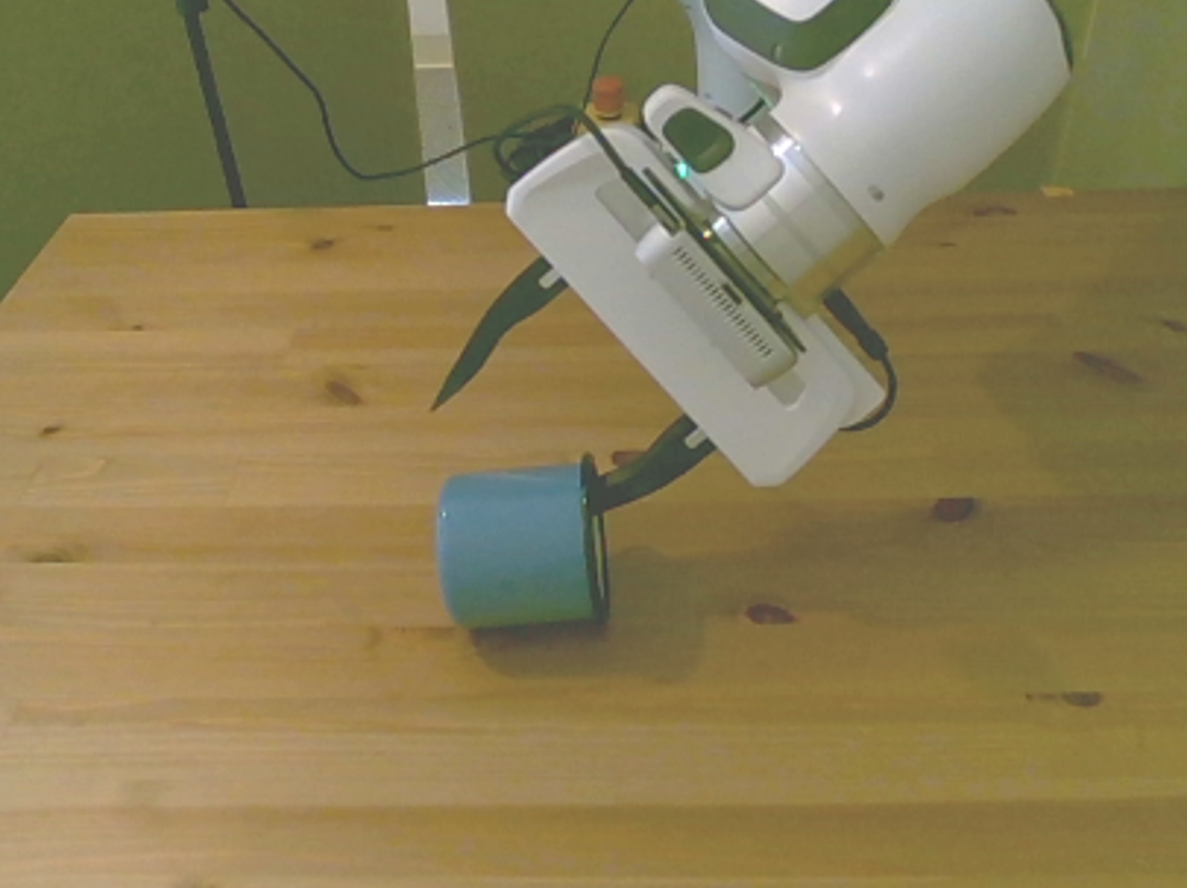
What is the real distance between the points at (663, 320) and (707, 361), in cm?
2.9
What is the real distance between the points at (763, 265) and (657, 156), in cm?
7.0
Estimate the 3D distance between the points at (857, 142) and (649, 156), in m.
0.094
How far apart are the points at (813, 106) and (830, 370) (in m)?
0.126
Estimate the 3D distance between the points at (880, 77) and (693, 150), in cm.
8.8
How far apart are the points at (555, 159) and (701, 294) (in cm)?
9.6
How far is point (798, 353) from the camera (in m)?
0.557
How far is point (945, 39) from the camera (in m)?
0.504
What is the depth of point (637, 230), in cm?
55.4
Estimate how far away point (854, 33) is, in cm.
52.7
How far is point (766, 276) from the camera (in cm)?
54.2
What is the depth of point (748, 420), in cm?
56.5
